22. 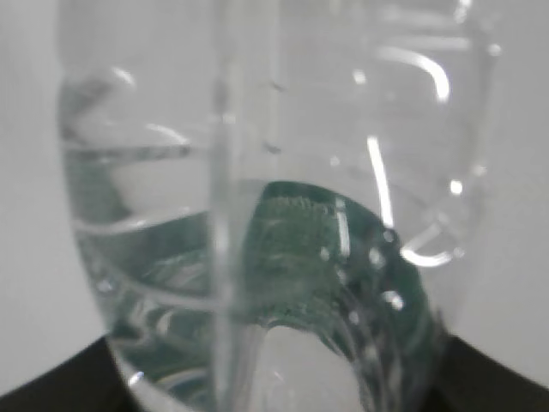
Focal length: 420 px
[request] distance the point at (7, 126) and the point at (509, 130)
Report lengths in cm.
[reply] 33.3 centimetres
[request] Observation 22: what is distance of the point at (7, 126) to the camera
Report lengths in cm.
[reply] 26.4 centimetres
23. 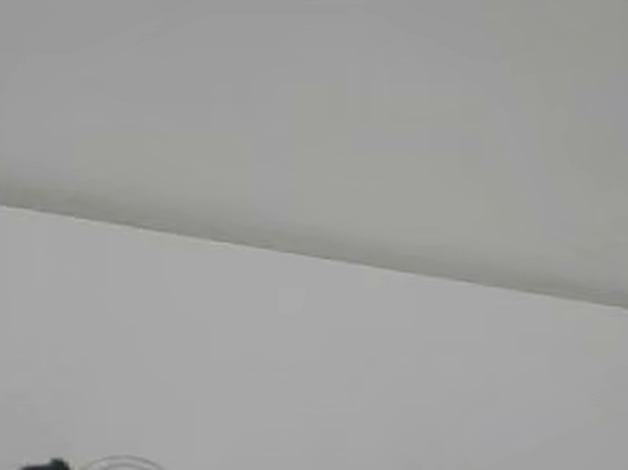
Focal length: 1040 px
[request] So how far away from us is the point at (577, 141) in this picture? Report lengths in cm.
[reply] 56.2 centimetres
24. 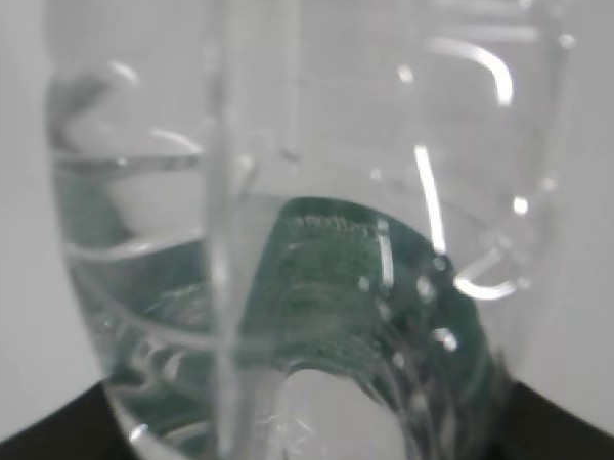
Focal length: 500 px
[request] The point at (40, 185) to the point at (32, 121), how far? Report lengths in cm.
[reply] 4.0 centimetres
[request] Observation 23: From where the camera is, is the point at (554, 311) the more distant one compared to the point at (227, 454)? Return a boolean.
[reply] True
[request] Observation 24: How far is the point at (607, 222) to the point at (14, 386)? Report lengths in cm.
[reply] 35.6 centimetres
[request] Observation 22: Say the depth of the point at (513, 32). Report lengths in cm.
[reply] 30.2 centimetres
